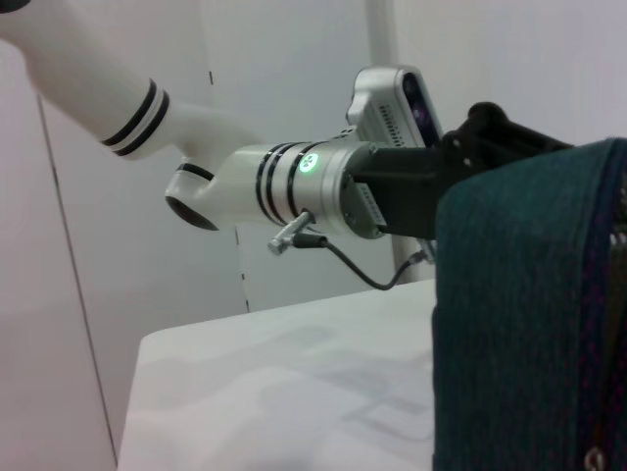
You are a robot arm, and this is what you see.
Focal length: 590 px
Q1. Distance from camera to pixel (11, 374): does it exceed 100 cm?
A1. Yep.

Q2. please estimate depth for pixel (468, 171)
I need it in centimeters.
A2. 26.6 cm.

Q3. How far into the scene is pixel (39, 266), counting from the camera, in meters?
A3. 1.435 m.

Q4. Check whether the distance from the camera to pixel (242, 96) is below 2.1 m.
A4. Yep.

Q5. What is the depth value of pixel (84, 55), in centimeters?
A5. 39.3 cm.

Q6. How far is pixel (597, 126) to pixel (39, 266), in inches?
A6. 49.3 in.

